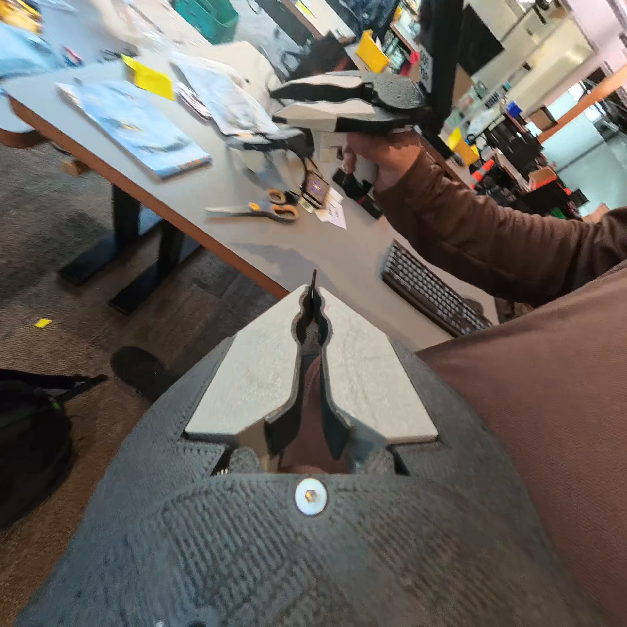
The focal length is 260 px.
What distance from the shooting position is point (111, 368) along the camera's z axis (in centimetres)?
90.2

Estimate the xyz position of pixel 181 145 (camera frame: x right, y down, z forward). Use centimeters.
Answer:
(-23.9, -30.5, 47.6)

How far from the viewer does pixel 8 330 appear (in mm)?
803

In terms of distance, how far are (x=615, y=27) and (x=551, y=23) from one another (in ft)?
3.10

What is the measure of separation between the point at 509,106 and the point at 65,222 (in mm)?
6538

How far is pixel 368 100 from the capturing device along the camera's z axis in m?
0.29

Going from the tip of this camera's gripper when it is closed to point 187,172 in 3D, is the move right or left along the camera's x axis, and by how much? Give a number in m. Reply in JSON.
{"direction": "left", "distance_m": 0.223}

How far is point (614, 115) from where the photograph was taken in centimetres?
464.4

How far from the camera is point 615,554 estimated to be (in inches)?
5.31

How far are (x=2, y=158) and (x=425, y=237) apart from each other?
60.59 inches

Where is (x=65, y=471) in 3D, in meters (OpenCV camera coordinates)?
(-0.679, 0.433, 0.721)

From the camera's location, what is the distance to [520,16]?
384.4 cm

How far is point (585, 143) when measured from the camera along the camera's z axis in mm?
4817

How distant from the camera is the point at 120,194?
882 mm

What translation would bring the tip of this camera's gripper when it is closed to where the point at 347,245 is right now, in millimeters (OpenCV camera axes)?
(84, -152, 489)

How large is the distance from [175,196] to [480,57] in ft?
6.16

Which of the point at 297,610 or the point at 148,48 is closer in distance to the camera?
the point at 297,610

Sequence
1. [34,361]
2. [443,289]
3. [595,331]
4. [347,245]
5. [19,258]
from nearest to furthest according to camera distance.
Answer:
[595,331] < [347,245] < [443,289] < [34,361] < [19,258]

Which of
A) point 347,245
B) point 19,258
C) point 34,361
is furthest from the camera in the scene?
point 19,258

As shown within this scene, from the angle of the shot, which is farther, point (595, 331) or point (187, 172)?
point (187, 172)

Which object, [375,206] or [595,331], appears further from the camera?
[375,206]

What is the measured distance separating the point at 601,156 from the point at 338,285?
715.5cm

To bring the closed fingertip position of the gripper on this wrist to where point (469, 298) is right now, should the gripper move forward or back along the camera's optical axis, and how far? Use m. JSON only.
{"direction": "forward", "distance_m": 0.681}

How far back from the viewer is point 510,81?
15.688 feet

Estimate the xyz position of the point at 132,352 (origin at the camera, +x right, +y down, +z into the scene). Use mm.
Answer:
(-657, 141, 952)

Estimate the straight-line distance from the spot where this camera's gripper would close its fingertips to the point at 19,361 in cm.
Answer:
109.9

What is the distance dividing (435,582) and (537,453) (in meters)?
0.20
